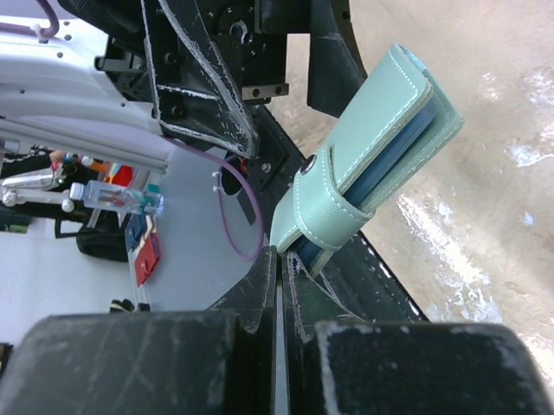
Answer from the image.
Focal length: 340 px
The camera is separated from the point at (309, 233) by 4.8 in.
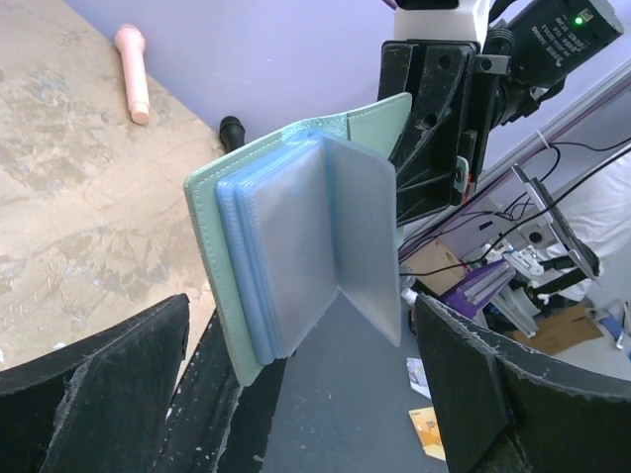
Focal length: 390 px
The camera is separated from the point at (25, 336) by 12.5 in.
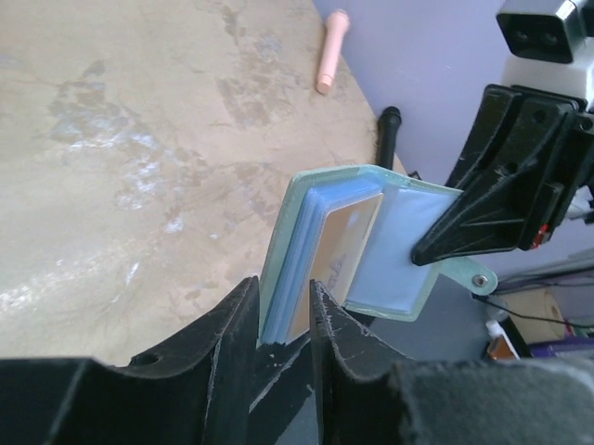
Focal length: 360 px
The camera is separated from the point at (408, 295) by 9.9 in.
